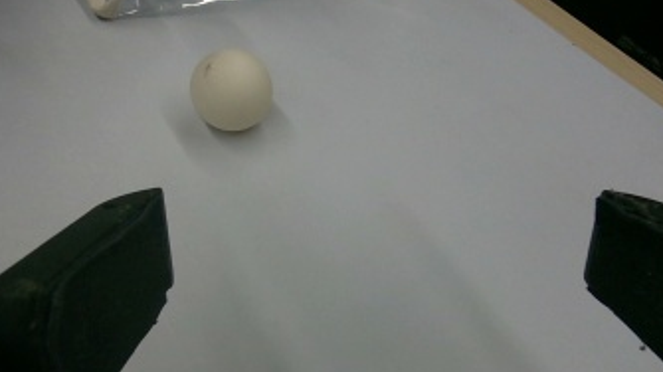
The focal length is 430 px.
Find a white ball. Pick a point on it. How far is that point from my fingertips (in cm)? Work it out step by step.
Where the fingertips would meet: at (375, 202), depth ≈ 11.2 cm
White ball: at (230, 80), depth ≈ 19.4 cm
Ahead = object depth − fingertip depth = 19.4 − 11.2 = 8.2 cm
Right of the fingertips ≈ -5.9 cm
Down from the fingertips ≈ -5.0 cm
Distance = √(ahead² + right² + down²) = √(8.2² + (-5.9)² + (-5.0)²) = 11.3 cm
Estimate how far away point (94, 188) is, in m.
0.185
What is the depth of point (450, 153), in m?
0.247
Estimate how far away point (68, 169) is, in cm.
18.9
